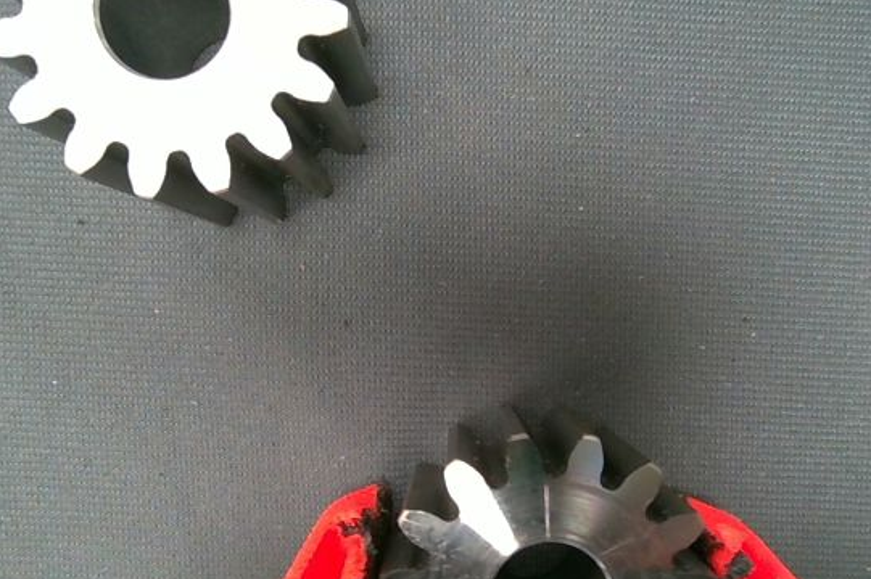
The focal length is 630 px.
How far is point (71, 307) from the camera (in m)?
0.10
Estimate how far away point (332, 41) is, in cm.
7.2
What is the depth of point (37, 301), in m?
0.10
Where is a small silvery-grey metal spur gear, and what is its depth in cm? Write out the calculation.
Pixel: (194, 89)
Opposite edges: (15, 96), (372, 96)
Size in the image = 372 − 15 = 357 px
Actual size ≈ 4.3 cm
Distance from the camera = focal length × actual size / size in the image = 630 × 4.3 / 357 = 7.6 cm
